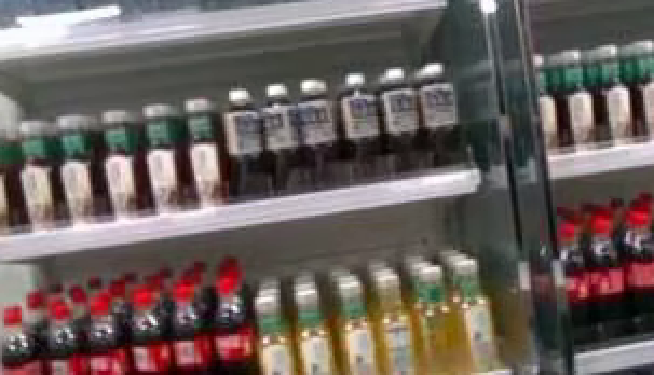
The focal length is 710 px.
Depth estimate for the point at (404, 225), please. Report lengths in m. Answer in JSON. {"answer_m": 1.55}
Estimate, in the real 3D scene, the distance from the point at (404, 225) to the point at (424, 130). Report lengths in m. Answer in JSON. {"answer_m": 0.31}
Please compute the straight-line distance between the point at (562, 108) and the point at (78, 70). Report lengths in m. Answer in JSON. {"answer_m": 0.92}
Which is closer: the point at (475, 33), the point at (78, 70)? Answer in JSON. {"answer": "point at (475, 33)"}
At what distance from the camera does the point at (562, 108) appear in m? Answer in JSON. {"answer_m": 1.30}
